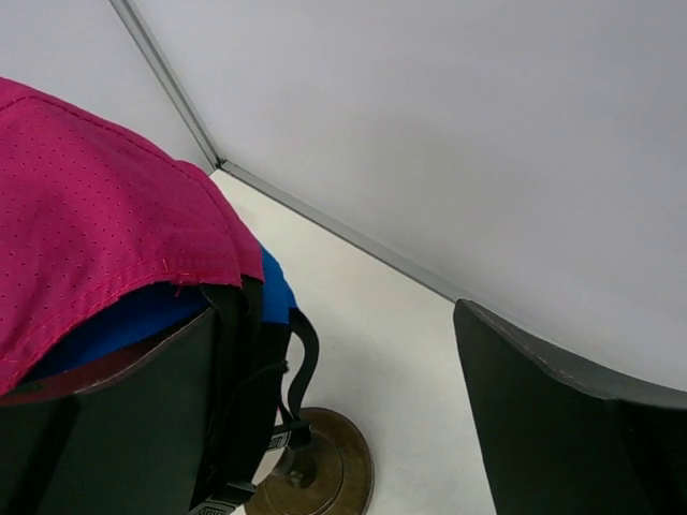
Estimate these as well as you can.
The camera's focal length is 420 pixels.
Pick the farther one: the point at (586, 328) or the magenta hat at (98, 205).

the point at (586, 328)

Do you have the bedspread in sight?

no

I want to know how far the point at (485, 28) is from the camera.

0.311m

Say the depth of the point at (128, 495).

0.083m

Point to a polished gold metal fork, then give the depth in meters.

can't see any polished gold metal fork

